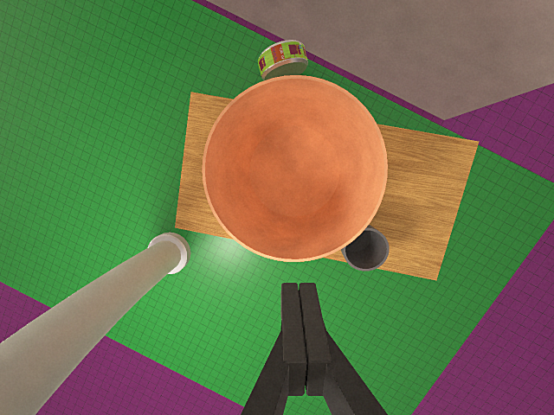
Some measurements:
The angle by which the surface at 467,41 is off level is 90 deg.
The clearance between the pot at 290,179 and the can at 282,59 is 5.8cm.
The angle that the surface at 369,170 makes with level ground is 86 deg.
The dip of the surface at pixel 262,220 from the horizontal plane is 76 deg.
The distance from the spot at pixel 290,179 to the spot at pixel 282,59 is 20.9cm.
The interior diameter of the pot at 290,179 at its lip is 23.4cm.
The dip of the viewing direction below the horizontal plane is 80 deg.
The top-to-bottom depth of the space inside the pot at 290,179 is 17.6cm.
